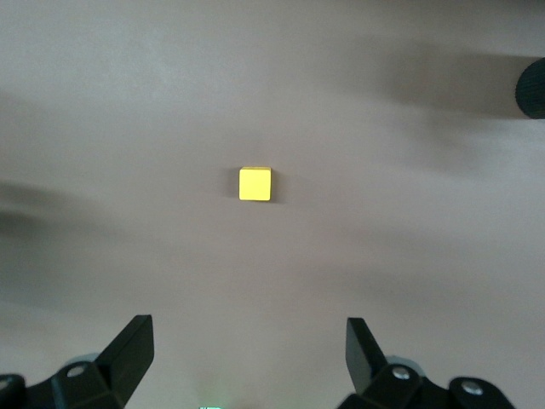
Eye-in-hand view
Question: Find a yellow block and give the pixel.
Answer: (x=254, y=183)

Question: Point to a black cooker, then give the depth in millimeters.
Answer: Not in this picture.

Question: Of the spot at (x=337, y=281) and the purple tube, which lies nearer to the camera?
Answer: Not found.

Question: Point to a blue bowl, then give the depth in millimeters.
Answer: Not in frame.

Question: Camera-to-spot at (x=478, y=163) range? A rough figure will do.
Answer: About 562 mm.

